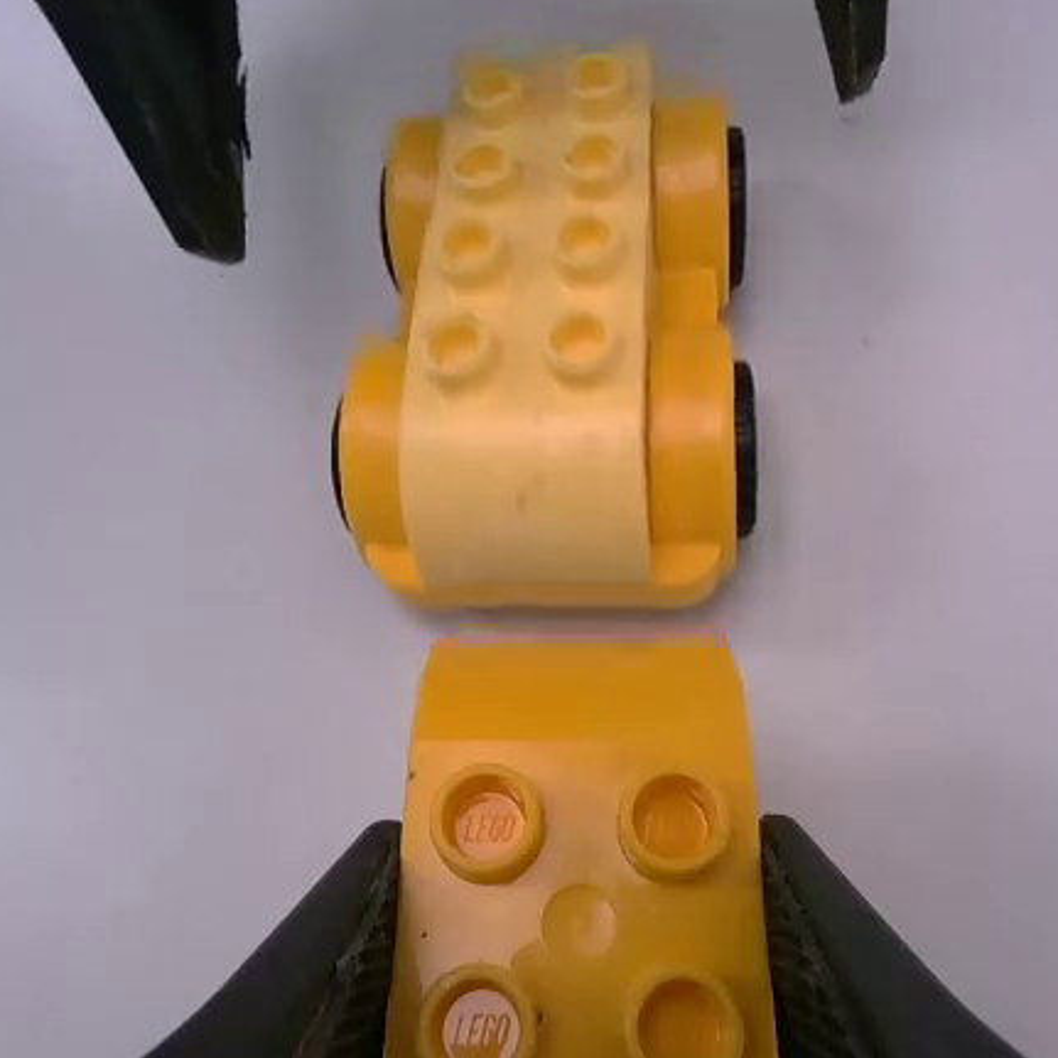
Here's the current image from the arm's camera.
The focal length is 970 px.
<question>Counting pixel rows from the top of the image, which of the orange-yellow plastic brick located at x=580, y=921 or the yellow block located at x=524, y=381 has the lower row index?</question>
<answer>the yellow block</answer>
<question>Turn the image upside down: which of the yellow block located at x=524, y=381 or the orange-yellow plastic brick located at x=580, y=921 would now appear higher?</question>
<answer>the orange-yellow plastic brick</answer>
